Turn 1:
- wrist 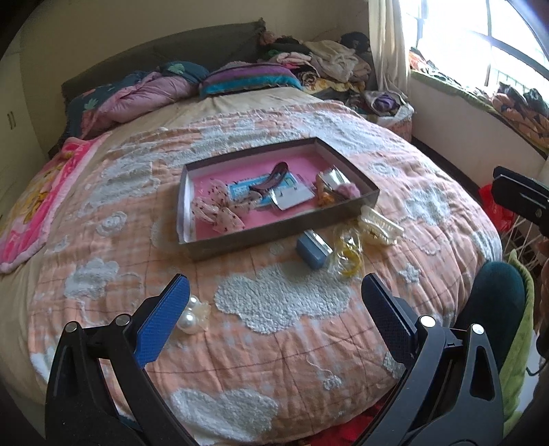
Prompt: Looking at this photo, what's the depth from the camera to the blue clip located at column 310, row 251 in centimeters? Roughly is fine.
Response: about 25 centimeters

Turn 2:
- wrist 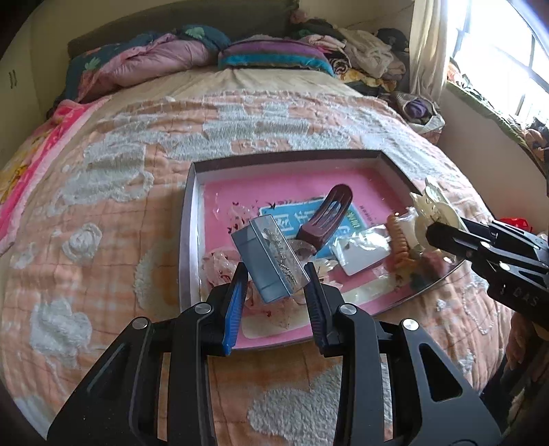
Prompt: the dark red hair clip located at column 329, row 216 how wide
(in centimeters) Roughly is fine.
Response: about 3 centimeters

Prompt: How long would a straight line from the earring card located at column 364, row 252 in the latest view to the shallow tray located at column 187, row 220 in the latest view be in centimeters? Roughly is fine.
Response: about 19 centimeters

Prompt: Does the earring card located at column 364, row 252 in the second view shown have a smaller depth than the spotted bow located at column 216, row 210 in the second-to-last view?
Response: yes

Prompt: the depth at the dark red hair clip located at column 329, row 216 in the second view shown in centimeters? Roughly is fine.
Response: about 24 centimeters

